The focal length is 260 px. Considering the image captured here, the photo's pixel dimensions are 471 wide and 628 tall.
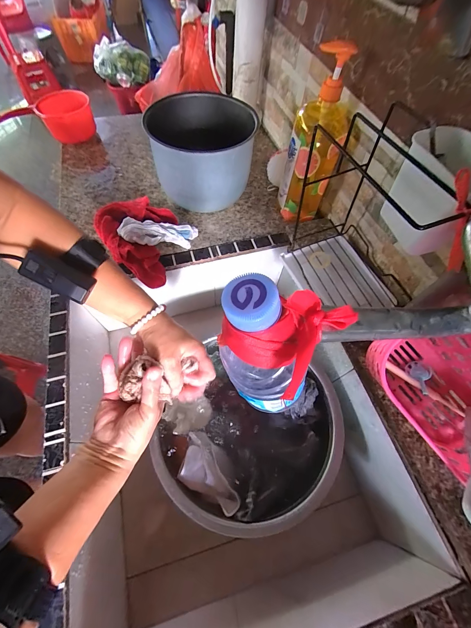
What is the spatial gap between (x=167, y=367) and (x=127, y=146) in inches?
28.17

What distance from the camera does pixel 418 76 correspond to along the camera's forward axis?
0.363m

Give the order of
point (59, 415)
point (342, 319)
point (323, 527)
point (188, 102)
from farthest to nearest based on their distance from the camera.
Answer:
point (188, 102) > point (323, 527) > point (59, 415) > point (342, 319)

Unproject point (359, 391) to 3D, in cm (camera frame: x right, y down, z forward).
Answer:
(21.8, 13.6, 47.7)

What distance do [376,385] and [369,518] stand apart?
0.304 meters

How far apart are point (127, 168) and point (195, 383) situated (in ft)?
2.088

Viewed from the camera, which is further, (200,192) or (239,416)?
(200,192)

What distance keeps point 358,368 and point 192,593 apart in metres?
0.487

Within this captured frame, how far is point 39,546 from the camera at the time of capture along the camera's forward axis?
8.61 inches

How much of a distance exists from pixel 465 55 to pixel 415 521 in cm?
62.4

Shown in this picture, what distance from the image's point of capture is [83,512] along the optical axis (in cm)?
25.0

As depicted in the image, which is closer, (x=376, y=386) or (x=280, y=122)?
(x=376, y=386)

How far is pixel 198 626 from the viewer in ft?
1.344

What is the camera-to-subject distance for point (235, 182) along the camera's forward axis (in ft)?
1.889

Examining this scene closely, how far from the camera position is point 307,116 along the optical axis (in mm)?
498

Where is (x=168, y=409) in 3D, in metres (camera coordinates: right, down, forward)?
(-0.130, 0.183, 0.501)

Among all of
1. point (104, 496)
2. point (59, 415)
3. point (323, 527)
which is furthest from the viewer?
point (323, 527)

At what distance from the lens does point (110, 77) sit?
3.604 feet

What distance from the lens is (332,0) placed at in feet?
1.661

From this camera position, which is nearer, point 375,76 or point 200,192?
point 375,76

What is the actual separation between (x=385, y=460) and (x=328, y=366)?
182 millimetres

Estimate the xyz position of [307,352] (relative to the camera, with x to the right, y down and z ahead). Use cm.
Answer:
(4.2, 2.2, 15.6)

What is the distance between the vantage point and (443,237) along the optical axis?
0.310 meters
